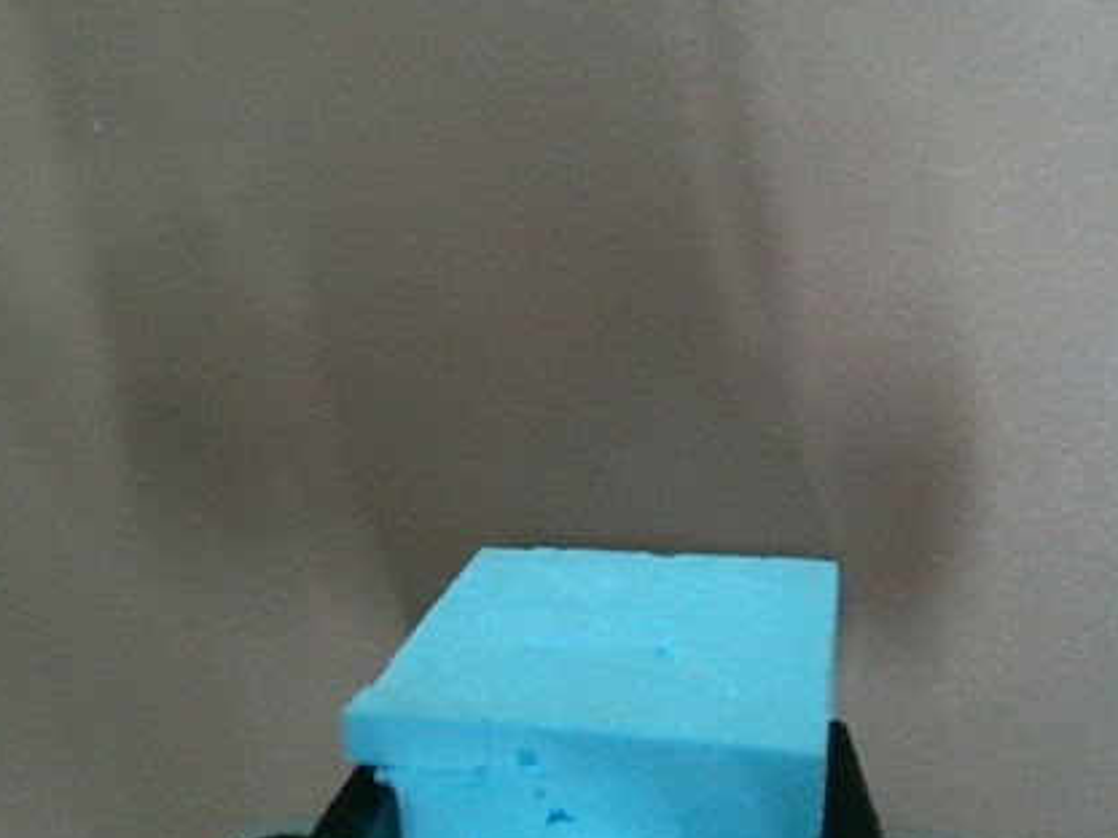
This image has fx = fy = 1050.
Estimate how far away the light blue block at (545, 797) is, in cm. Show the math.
Actual size ≈ 5.2 cm
Opposite edges: (396, 797), (823, 797)
Size in the image = 823 − 396 = 427 px
Depth = focal length × actual size / size in the image = 1050 × 5.2 / 427 = 12.8 cm
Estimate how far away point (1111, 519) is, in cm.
16.3
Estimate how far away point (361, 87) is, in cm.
17.5
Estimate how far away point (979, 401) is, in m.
0.163
